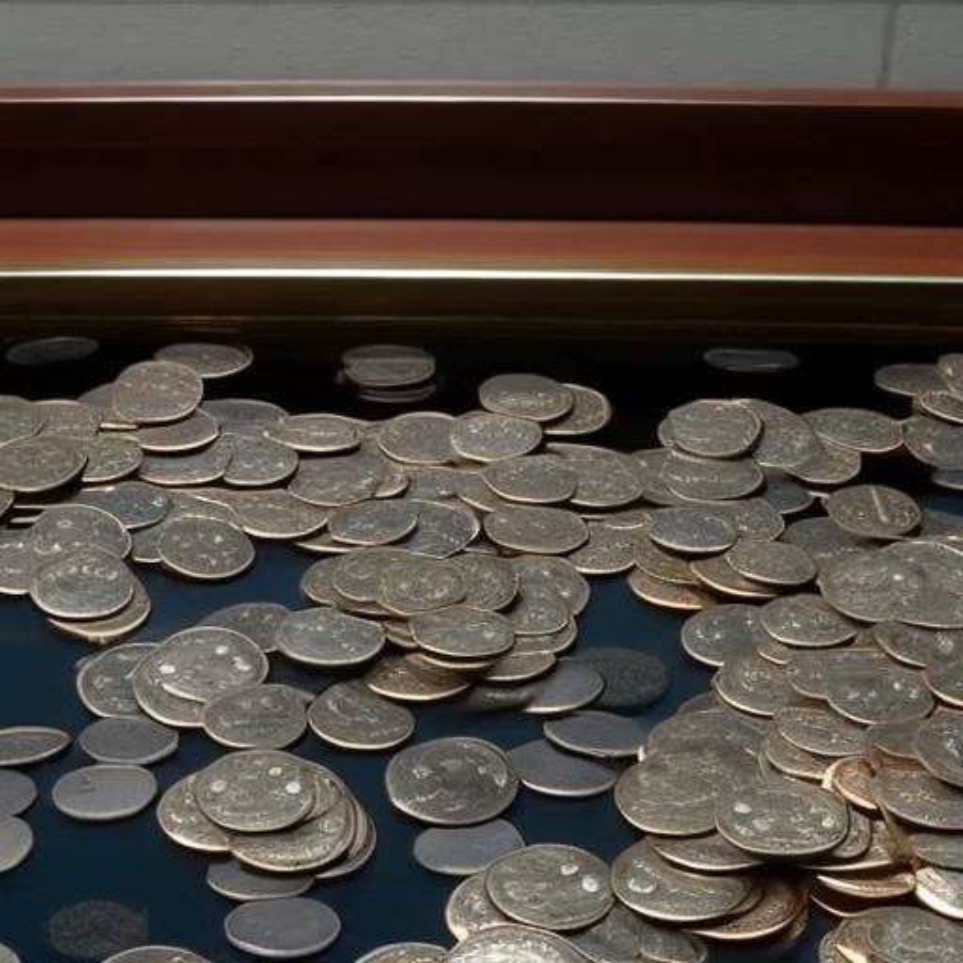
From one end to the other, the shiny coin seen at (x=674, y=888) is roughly 2 cm.
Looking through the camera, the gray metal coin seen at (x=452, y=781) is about 53 cm away.
